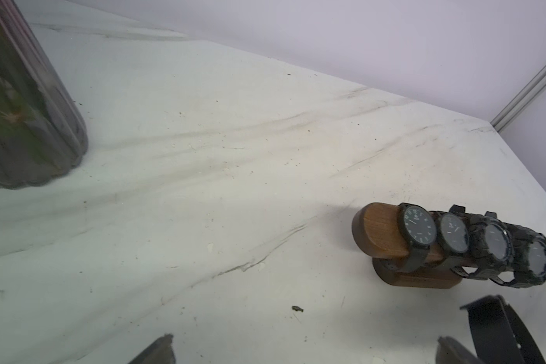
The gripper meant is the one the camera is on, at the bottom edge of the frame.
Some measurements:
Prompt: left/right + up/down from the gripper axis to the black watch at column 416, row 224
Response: It's 10.7 centimeters to the right and 4.5 centimeters down in the gripper's frame.

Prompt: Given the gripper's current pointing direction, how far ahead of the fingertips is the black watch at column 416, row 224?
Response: About 16.0 centimeters.

